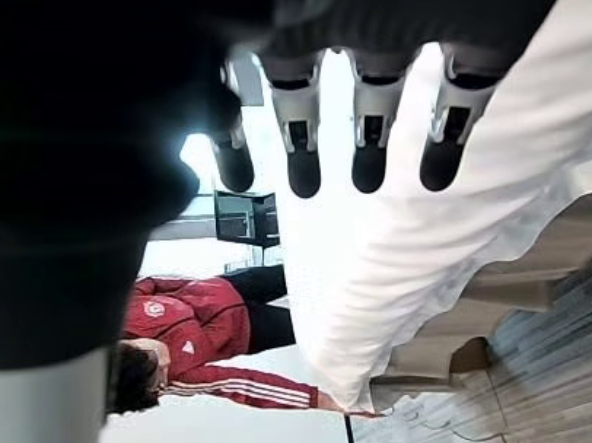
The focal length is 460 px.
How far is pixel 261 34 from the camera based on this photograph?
0.07m

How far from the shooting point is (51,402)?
7.1 centimetres

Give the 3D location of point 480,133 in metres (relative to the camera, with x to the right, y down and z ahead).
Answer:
(0.141, -0.067, 0.362)

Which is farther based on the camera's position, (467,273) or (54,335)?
(467,273)

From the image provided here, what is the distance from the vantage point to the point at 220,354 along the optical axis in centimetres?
120.7

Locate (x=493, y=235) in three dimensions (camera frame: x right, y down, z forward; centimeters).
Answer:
(19.2, 1.4, 44.7)

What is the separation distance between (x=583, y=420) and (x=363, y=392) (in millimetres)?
445

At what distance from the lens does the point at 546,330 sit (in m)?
0.98

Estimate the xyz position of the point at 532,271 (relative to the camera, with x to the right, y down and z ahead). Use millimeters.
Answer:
(310, 67, 600)

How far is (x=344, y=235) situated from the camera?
56.7 cm

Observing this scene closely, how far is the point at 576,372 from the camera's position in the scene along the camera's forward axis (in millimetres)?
906

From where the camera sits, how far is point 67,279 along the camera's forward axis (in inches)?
2.53

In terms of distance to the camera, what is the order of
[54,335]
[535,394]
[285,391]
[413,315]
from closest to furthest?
[54,335], [413,315], [535,394], [285,391]

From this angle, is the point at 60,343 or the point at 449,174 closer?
the point at 60,343

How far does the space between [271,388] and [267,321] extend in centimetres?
20.4

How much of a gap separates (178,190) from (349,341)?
2.441ft

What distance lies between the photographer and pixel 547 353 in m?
0.98

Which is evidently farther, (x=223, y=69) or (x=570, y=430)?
(x=570, y=430)

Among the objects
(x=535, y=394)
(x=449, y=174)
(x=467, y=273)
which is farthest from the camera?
(x=535, y=394)

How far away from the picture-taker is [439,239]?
0.47 metres

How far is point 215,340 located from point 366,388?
16.29 inches

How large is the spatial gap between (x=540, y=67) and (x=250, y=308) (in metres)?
1.09

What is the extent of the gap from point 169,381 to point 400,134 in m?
0.91
